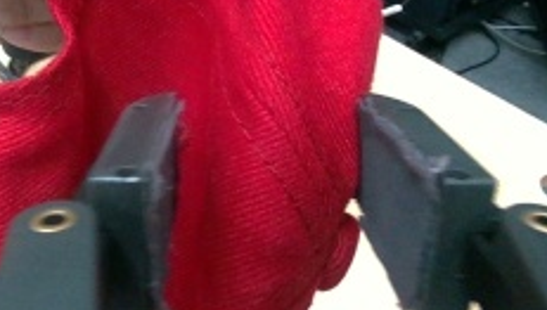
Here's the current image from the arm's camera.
Prompt: How much is the distance from pixel 207,282 to pixel 543,67?
A. 205 cm
B. 94 cm
C. 43 cm
Response: A

Prompt: Need to know if pixel 543,67 is further from the camera than pixel 138,202.
A. Yes
B. No
Response: A

Prompt: For this photo, is pixel 209,152 or pixel 41,214 closer to the camera?
A. pixel 209,152
B. pixel 41,214
Response: B

Prompt: Estimate how far from the lens pixel 207,282 is.
A. 8 cm
B. 5 cm
C. 18 cm
D. 12 cm
Response: D

Prompt: From this vantage point, how far off is pixel 259,199?
A. 5 cm
B. 11 cm
Response: B

Prompt: Depth to pixel 207,183, please.
A. 12 cm
B. 33 cm
C. 23 cm
D. 16 cm
Response: A

Prompt: In three-dimensional space, how far apart are pixel 209,152 and pixel 207,183? A rough figure will do.
Response: 1 cm

